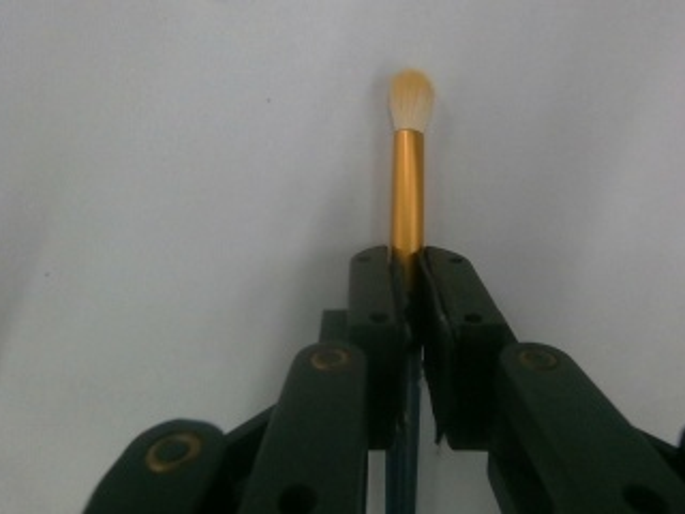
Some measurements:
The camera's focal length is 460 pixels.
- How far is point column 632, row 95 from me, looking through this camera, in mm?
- Roughly 111 mm
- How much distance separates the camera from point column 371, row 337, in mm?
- Roughly 71 mm
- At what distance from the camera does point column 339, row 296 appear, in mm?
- Roughly 107 mm
